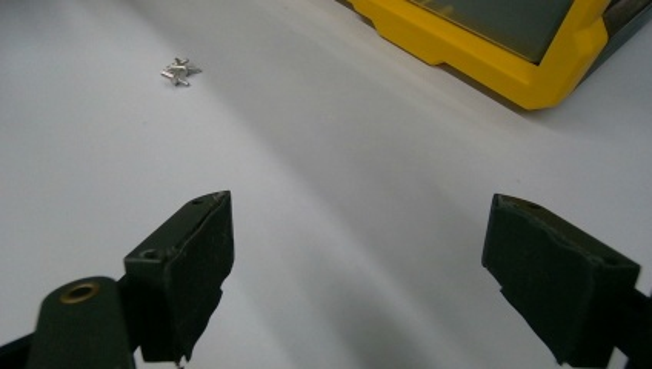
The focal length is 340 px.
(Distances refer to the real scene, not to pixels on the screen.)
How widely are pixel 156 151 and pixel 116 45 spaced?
140 millimetres

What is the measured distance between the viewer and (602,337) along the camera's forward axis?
2.51 inches

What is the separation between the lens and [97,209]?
18.9cm

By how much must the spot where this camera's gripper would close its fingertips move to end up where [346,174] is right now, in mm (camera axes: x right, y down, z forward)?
(3, -12, 72)

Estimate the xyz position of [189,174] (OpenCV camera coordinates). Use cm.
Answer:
(-7.9, -0.6, 19.5)

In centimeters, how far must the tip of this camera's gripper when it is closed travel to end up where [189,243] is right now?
5.6

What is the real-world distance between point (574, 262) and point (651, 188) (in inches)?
5.86

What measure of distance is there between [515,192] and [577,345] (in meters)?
0.118

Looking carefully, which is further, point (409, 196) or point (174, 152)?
point (174, 152)

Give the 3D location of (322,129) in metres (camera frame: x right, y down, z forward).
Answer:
(-0.002, -0.033, 0.203)

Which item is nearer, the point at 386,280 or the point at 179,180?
the point at 386,280

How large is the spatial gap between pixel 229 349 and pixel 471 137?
0.165m

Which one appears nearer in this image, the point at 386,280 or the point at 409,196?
the point at 386,280

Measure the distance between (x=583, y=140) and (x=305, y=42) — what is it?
190 mm

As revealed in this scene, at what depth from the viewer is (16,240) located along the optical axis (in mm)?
184

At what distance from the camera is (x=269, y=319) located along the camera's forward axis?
0.485 feet

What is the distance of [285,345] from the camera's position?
0.465 feet

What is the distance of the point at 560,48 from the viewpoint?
6.18 inches

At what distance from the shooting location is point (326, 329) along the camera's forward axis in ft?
0.470

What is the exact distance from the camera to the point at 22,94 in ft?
0.844

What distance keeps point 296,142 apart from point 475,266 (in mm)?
117

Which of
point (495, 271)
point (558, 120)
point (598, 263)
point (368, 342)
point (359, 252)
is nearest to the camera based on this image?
point (598, 263)

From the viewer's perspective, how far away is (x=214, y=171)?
0.636ft

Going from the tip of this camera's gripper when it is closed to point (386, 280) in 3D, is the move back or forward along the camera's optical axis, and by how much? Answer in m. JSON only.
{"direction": "forward", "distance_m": 0.040}

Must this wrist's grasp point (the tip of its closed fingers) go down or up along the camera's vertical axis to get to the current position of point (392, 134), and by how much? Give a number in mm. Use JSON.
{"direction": "up", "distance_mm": 36}

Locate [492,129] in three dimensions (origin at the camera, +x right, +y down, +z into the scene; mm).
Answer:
(96, -31, 192)

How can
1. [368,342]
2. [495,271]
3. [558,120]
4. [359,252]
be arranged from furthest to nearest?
[558,120] → [359,252] → [368,342] → [495,271]
